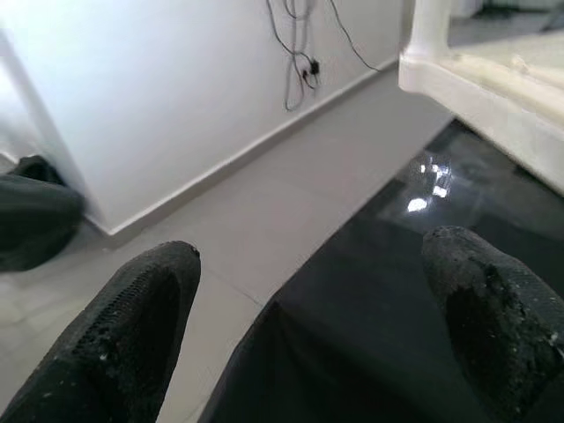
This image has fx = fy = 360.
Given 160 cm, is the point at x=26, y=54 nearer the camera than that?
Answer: Yep
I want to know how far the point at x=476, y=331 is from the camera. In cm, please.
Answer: 7.4 cm
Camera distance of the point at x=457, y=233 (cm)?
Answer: 8.9 cm
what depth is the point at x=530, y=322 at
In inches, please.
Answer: 2.4 in
